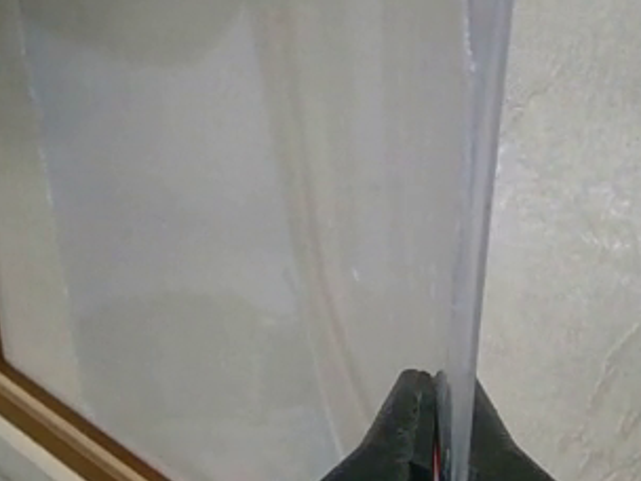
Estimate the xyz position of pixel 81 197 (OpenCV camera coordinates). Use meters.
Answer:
(-0.085, -0.015, 0.349)

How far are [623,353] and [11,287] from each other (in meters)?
0.28

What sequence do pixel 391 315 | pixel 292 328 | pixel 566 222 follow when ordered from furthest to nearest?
pixel 292 328 > pixel 391 315 > pixel 566 222

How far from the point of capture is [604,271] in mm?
213

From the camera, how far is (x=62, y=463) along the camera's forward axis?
1.367ft

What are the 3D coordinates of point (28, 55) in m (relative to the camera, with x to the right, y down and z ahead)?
(-0.099, -0.063, 0.336)

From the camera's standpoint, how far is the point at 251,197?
0.29m

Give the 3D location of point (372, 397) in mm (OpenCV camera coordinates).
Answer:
(17, 50, 288)

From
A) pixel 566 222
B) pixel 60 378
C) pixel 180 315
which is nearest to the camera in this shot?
pixel 566 222

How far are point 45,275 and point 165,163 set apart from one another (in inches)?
4.24

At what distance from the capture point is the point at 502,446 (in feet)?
0.34

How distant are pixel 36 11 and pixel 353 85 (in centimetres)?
13.3

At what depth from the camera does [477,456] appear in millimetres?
99

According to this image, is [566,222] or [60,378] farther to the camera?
[60,378]

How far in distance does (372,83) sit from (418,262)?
0.05 meters

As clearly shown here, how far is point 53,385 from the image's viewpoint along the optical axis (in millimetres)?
424

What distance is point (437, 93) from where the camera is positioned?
0.23m

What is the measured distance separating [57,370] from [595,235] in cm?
27.8

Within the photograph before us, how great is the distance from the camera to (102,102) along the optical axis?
0.32 meters

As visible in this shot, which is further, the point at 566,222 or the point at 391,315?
the point at 391,315

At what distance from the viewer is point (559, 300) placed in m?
0.23

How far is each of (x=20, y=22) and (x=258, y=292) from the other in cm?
12.4
